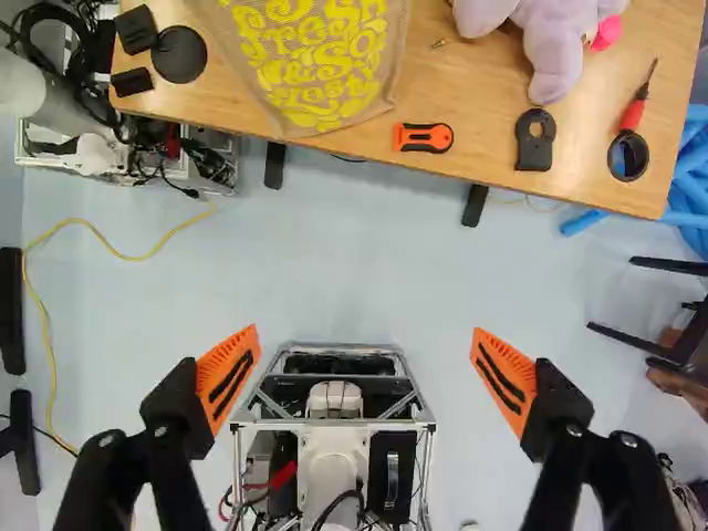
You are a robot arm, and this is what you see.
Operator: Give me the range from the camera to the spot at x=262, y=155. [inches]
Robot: 44in.
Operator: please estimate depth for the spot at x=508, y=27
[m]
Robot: 0.45m.
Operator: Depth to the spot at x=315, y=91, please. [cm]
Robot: 35cm.
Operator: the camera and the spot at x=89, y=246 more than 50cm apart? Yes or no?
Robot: Yes.
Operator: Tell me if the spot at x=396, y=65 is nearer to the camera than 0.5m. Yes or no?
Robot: Yes.
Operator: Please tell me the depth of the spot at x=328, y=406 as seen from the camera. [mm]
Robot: 768mm.
